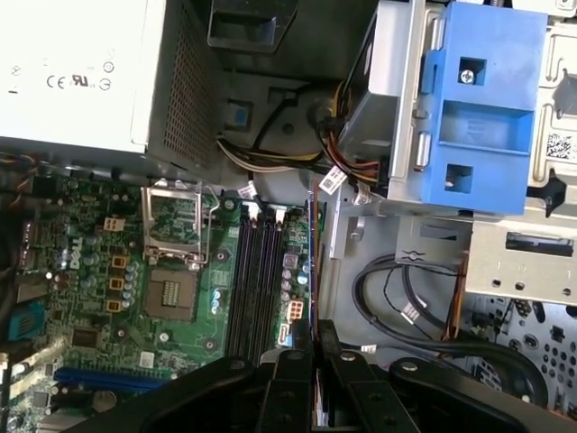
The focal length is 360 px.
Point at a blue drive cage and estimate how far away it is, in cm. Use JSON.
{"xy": [480, 85], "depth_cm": 14.1}
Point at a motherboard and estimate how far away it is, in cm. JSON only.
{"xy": [149, 283], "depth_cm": 29.4}
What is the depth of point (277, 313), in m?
0.296
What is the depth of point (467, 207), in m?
0.141
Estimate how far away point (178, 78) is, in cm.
18.2
